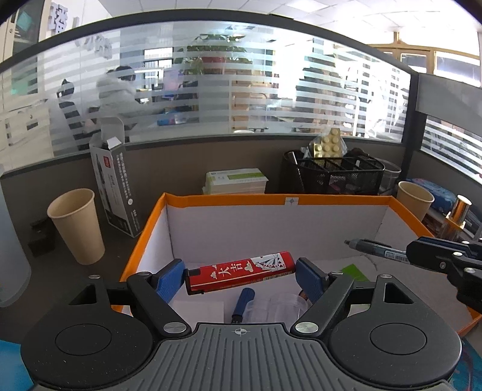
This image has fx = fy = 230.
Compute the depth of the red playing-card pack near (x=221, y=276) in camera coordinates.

around 139mm

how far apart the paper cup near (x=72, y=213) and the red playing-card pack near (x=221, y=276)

around 211mm

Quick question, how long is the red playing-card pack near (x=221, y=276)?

around 72mm

